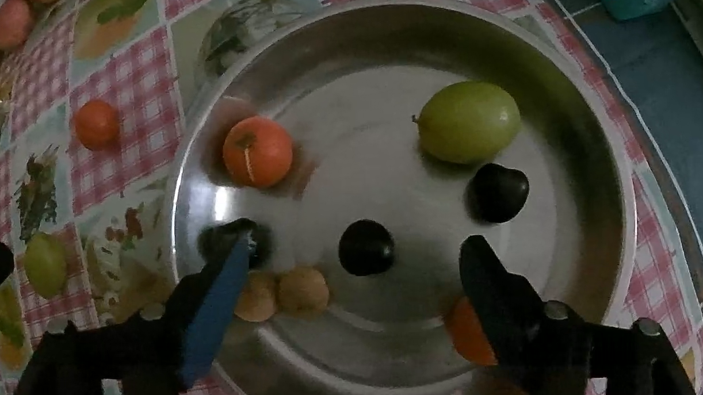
1. Shove the orange at pixel 258,146 away from the green fruit at pixel 469,120: does it go left or right in this picture? Return JSON.
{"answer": "left"}
2. If objects are stored in an array ordered by image column, with index 0 at the left, which gets index 0: the orange at pixel 258,146 or the green fruit at pixel 469,120? Return JSON.
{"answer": "the orange"}
